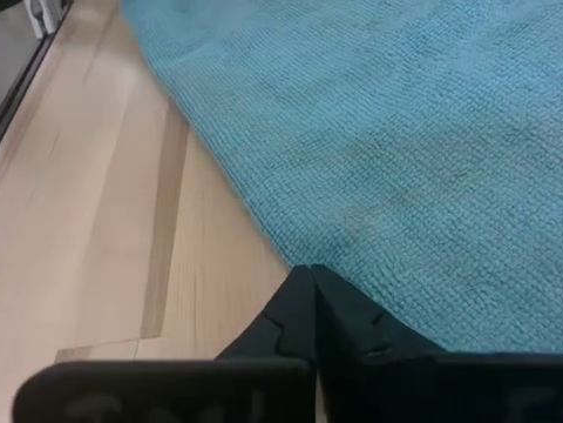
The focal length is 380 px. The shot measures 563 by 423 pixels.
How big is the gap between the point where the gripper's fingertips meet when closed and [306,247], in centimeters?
1.3

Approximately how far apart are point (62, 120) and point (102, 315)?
13.7 centimetres

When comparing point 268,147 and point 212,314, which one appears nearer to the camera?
point 212,314

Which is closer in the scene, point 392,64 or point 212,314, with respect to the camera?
point 212,314

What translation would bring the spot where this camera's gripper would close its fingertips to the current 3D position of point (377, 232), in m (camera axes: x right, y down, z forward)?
(0.021, -0.013, 0.007)

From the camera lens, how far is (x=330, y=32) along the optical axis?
0.578 feet

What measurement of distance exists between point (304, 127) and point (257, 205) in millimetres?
38

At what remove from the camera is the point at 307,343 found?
0.064m

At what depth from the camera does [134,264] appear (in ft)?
0.457

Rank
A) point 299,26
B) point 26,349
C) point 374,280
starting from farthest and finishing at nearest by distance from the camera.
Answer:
1. point 299,26
2. point 26,349
3. point 374,280

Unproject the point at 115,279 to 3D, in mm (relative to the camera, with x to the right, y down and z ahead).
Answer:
(-61, 25, 139)

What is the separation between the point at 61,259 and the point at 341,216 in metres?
0.116

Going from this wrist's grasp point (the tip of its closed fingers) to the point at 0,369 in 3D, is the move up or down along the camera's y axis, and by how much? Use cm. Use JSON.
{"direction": "down", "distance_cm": 3.8}

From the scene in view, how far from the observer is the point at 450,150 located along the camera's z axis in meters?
0.125

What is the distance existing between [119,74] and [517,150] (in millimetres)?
206

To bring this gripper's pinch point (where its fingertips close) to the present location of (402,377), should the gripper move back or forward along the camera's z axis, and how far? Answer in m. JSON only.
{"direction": "back", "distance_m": 0.061}

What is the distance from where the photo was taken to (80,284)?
0.143m

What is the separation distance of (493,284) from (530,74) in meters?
0.078

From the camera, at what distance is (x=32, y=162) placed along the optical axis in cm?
20.3

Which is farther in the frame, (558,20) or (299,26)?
(299,26)

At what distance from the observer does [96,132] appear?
0.642ft

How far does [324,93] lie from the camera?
0.156m

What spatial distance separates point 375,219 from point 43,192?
0.528ft

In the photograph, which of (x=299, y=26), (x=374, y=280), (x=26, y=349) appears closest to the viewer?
(x=374, y=280)

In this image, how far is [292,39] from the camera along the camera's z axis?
0.595ft

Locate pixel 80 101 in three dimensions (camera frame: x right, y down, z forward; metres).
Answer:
(-0.118, -0.065, 0.220)

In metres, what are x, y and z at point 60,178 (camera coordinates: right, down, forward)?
(-0.110, -0.017, 0.186)
